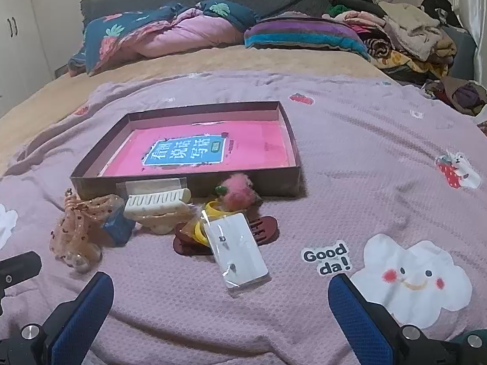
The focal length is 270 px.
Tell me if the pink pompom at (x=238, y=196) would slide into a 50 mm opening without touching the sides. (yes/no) Yes.
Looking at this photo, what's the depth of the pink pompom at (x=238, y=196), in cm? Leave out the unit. 27.3
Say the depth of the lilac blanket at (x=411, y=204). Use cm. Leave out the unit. 27.2
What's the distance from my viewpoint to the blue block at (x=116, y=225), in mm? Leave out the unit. 274
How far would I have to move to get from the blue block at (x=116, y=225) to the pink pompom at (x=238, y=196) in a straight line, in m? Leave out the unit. 0.137
